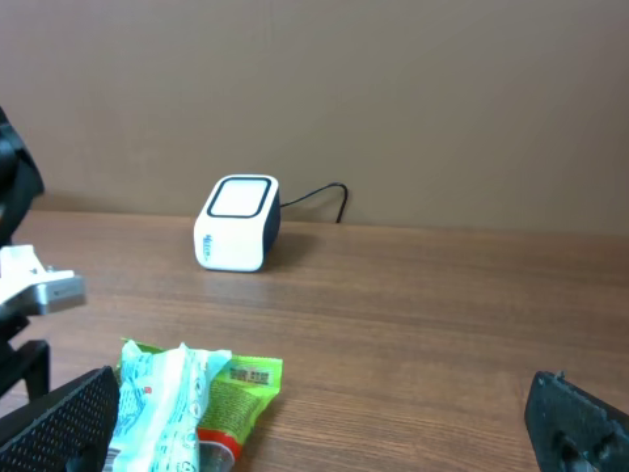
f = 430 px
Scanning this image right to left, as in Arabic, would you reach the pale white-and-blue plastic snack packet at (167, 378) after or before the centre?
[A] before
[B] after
[B]
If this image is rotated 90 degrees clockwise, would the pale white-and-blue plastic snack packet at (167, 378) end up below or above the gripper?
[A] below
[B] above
[B]
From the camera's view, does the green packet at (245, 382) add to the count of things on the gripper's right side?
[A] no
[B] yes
[A]
